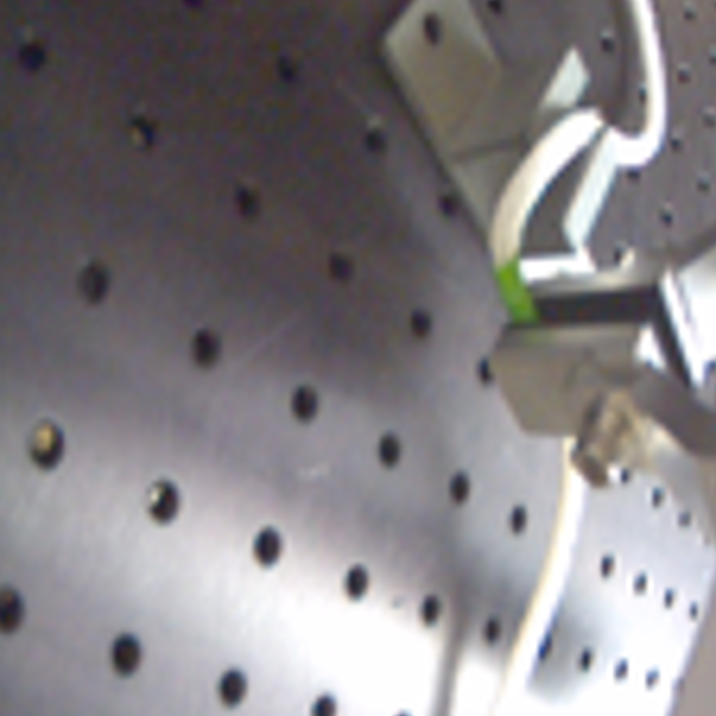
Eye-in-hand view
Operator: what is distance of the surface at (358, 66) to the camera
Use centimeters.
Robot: 14.9
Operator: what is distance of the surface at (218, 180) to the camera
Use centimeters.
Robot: 13.1
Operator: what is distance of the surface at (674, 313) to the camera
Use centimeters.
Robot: 10.7
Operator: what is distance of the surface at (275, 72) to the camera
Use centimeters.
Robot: 13.7
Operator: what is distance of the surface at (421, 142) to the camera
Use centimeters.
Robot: 15.9
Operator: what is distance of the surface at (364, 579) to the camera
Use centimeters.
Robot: 15.6
